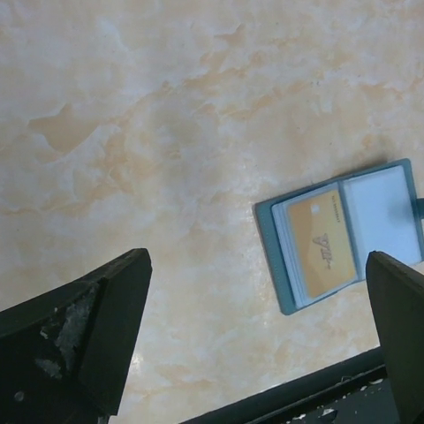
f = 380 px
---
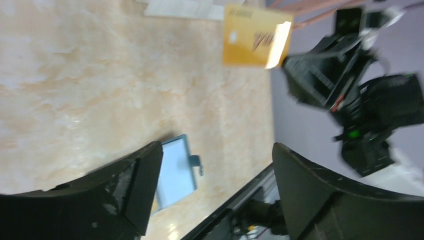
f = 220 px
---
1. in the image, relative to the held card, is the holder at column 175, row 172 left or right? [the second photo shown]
Left
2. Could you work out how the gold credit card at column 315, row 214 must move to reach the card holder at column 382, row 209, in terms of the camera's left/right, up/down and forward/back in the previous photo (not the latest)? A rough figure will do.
Right by 66 mm; up by 4 mm; forward by 20 mm
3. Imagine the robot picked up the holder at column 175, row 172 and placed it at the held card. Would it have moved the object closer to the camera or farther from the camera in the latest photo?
Closer
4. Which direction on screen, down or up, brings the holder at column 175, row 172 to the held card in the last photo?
Up
